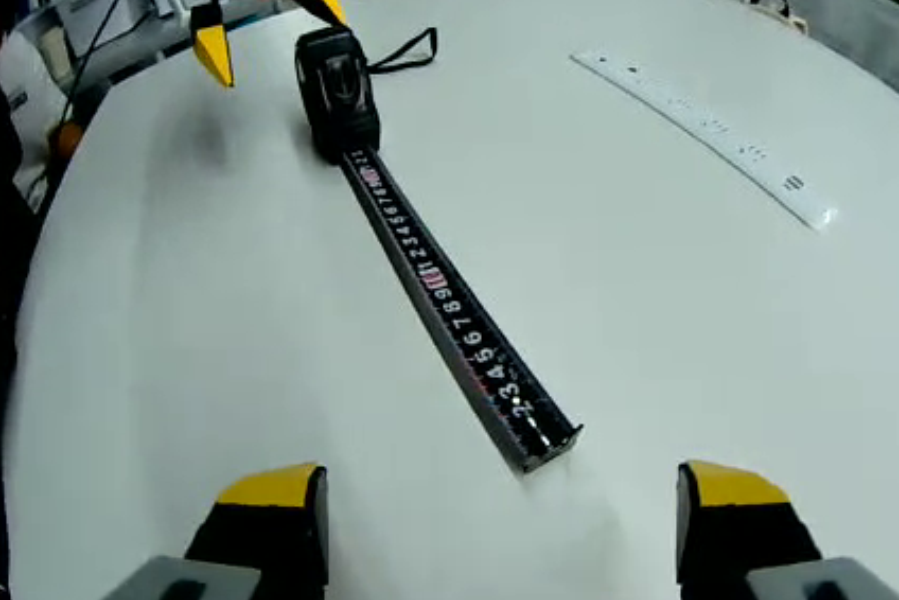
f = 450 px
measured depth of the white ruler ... 29 cm
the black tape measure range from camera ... 17 cm
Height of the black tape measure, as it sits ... 8 cm
